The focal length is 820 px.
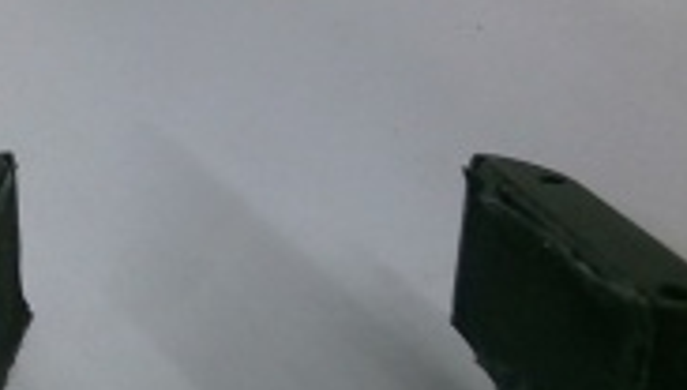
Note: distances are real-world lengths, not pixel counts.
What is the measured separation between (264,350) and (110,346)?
2.5 centimetres

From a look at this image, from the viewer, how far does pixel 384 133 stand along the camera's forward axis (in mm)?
144

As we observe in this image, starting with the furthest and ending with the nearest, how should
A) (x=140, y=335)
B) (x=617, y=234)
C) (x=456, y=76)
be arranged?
(x=456, y=76), (x=140, y=335), (x=617, y=234)

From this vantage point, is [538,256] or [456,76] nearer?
[538,256]

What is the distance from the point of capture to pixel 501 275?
0.095 meters

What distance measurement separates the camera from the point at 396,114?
0.146 meters

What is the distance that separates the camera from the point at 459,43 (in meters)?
0.152

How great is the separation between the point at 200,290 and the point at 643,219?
6.9 centimetres

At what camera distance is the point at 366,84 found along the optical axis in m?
0.148

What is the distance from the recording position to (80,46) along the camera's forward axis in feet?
0.499

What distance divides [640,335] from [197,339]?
0.237ft

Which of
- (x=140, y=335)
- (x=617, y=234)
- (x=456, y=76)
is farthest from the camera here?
(x=456, y=76)

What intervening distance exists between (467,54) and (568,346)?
3.08 inches

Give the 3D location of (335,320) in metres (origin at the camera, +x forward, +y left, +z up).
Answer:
(0.130, 0.002, -0.019)

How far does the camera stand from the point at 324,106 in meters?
0.146

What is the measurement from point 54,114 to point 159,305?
4.4 centimetres

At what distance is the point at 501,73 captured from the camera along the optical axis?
15.0 centimetres

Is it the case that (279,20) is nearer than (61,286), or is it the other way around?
(61,286)

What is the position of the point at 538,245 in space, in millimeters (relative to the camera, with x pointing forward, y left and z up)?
(87, -19, -5)

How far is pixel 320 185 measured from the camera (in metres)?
0.140

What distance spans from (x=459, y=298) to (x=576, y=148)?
0.115ft

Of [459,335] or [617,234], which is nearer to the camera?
[617,234]

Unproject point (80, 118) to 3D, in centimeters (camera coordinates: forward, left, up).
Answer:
(14.5, 4.8, 1.4)
